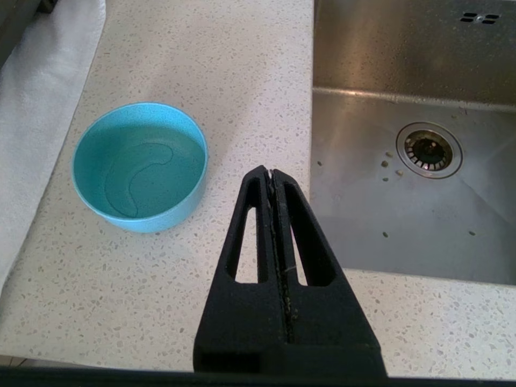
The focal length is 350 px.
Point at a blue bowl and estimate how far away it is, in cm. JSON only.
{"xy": [138, 167], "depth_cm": 33.8}
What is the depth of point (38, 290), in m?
0.297
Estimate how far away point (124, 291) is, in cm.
29.8
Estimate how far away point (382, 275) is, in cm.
31.0
